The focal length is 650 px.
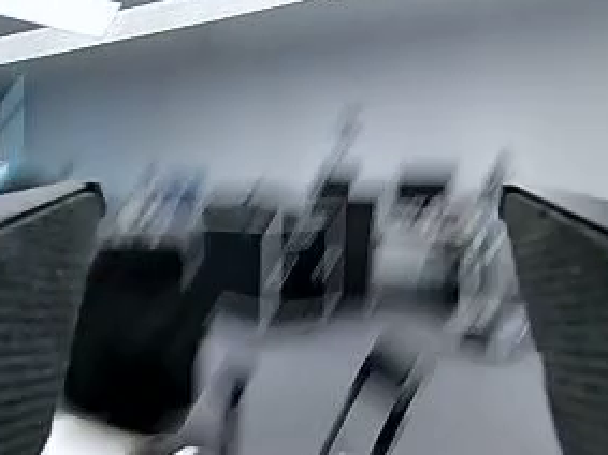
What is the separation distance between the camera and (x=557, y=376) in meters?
0.086

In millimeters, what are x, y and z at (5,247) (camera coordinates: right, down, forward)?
(-33, 2, 71)

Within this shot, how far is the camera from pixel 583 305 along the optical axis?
7.9cm

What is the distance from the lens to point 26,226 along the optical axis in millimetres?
75

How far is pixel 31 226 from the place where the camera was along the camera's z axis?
0.076 metres

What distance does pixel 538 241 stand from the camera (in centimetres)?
9.0

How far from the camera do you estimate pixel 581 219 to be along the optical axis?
79 millimetres

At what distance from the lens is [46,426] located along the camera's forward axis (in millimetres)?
83

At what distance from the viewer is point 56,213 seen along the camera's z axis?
0.081m

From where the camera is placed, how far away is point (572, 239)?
0.264 feet

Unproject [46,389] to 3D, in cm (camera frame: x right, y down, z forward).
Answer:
(-3.1, 2.0, 8.2)
